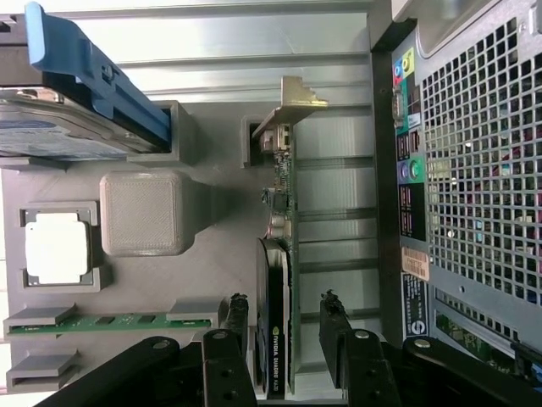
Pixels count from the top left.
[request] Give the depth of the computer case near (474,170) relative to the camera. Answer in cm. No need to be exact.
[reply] Close to 16 cm.
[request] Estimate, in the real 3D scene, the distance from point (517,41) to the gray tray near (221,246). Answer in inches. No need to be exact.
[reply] Estimated: 8 in.
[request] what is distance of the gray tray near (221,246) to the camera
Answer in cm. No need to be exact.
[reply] About 25 cm from the camera.
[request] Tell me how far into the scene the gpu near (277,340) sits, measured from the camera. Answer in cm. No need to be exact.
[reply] Its depth is about 18 cm.
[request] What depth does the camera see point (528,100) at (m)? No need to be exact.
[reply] Its depth is about 0.12 m.
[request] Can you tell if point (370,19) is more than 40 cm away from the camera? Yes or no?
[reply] No
